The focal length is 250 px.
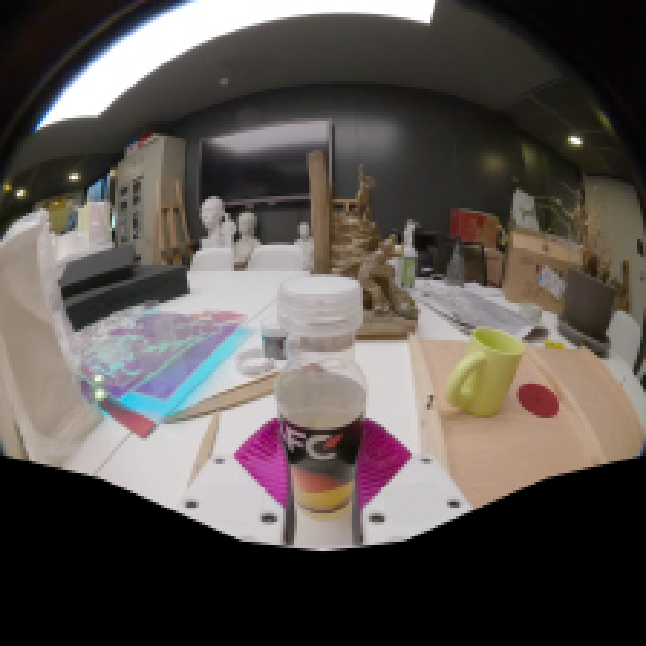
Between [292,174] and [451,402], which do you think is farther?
[292,174]

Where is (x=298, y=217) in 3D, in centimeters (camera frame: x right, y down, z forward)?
(-26.6, -105.6, 240.6)

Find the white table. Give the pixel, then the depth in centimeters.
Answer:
[393,393], 33.3 centimeters

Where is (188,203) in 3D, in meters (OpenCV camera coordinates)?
(-1.638, -1.428, 2.469)

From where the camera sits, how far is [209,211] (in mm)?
2103

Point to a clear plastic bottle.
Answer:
[321,405]

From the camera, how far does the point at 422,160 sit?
2.012m

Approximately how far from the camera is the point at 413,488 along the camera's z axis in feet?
0.241

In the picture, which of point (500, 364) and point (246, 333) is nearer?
point (500, 364)

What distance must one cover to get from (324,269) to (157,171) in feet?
9.027

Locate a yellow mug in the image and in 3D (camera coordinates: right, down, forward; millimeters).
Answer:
(485, 370), at (188, 57, 246)

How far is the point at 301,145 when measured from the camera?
2.031 metres

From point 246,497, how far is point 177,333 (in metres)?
0.435

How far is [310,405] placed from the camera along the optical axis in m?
0.099

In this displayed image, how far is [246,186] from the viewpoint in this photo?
2.235 meters

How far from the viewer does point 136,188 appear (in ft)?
7.039

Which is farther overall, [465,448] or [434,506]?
[465,448]

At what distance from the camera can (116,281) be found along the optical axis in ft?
2.129

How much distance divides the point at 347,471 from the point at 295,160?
260.4cm

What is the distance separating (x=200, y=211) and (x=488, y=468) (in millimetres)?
3084
